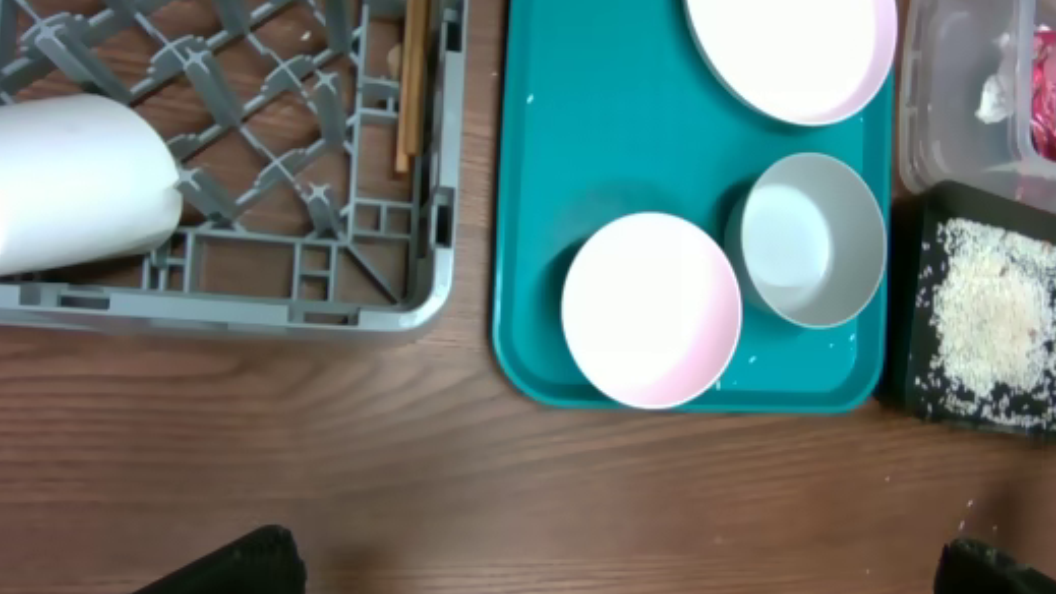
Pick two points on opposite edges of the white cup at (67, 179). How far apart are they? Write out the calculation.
Physical span ≈ 7.1 cm
Opposite edges: (56, 97), (79, 263)
Apparent span = √((79 − 56)² + (263 − 97)²) = 168 px
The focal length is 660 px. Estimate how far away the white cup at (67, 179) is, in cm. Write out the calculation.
Depth = focal length × physical span ÷ apparent span = 660 × 7.1 ÷ 168 = 27.9 cm
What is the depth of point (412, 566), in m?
0.40
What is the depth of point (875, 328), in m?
0.51
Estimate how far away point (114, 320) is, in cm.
28.8
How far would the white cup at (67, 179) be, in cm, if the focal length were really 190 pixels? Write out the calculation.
Depth = focal length × physical span ÷ apparent span = 190 × 7.1 ÷ 168 = 8.0 cm
